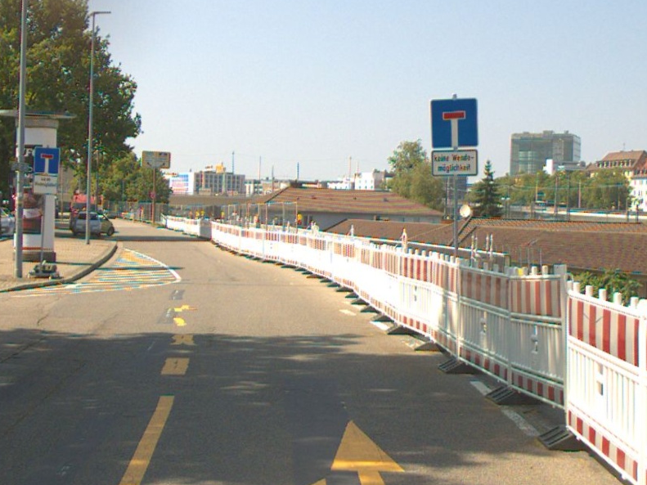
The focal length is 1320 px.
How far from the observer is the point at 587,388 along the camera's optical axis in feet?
28.9

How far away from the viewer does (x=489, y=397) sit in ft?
38.2

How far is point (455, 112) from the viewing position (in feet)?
55.3

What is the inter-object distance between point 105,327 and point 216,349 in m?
3.54

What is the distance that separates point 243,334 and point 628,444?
403 inches

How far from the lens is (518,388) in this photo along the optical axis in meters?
11.3

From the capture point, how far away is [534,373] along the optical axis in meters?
10.6

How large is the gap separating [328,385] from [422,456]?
3723 millimetres

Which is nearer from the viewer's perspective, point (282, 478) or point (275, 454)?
point (282, 478)

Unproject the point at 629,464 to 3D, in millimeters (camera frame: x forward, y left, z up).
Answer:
(7594, -1753, -1212)

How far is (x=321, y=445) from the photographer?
916 centimetres

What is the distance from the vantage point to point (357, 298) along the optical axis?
26.3 m

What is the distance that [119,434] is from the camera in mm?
9590

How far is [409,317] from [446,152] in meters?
2.12

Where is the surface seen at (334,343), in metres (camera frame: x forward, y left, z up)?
(16.42, -0.13, -1.20)

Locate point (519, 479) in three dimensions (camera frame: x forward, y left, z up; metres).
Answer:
(8.02, -1.19, -1.37)

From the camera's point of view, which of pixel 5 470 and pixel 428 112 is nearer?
pixel 5 470

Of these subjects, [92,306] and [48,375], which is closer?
[48,375]

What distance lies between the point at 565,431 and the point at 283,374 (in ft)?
14.3

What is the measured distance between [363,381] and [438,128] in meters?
5.11

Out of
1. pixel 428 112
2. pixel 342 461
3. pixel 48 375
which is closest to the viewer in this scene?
pixel 342 461

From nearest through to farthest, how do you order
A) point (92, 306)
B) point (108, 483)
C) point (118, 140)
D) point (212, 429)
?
1. point (108, 483)
2. point (212, 429)
3. point (92, 306)
4. point (118, 140)

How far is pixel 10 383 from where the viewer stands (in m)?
12.6
